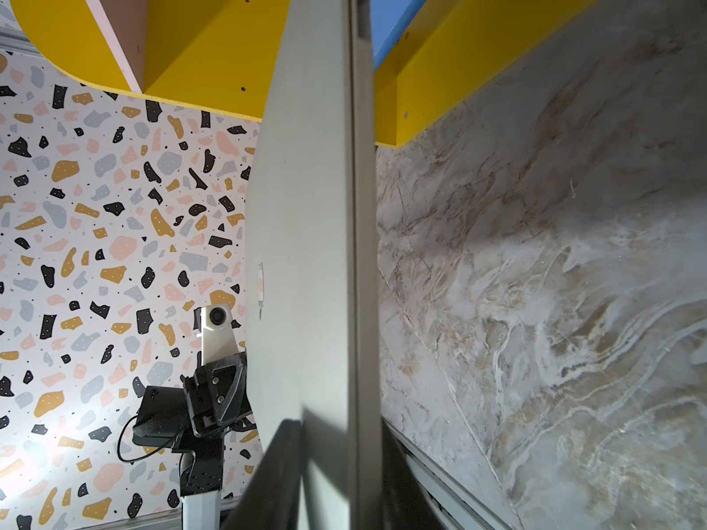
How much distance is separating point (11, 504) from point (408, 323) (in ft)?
2.98

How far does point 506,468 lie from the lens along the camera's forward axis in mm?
321

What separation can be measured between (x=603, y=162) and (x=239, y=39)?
1.532ft

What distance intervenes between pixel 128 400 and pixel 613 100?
0.96 metres

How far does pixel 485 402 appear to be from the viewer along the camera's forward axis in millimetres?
347

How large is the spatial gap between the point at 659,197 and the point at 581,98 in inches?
4.03

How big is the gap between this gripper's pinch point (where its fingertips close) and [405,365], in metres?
0.42

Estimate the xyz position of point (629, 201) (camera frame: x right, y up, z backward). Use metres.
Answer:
(0.203, 0.044, -0.235)

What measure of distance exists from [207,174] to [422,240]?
617 millimetres

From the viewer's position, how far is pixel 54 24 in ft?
1.11

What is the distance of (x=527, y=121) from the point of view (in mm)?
313

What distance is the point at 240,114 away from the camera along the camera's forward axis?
0.42 m

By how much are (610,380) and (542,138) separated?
204 millimetres

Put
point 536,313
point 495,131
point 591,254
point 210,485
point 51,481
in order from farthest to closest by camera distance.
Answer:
point 51,481 → point 210,485 → point 495,131 → point 536,313 → point 591,254

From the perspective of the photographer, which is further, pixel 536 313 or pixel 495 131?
pixel 495 131

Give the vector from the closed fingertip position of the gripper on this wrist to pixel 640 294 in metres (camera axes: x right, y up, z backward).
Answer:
(0.210, 0.031, -0.132)

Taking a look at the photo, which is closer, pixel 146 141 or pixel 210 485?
pixel 210 485

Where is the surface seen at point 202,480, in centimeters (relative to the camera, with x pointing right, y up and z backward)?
(-22.1, -29.2, -41.9)

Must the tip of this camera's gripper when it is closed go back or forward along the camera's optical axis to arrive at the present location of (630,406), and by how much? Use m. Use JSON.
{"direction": "forward", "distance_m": 0.135}

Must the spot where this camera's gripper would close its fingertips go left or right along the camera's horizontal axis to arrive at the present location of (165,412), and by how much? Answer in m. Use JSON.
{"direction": "left", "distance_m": 0.239}

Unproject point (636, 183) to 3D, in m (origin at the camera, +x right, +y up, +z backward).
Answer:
(0.206, 0.055, -0.232)

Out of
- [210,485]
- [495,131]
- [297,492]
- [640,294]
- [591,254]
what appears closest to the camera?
[297,492]

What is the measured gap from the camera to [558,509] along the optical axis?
273 millimetres

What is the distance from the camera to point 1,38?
58.8cm

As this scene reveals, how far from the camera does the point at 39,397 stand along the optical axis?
2.028 feet

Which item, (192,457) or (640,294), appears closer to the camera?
(640,294)

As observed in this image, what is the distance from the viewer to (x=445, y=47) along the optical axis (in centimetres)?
41.5
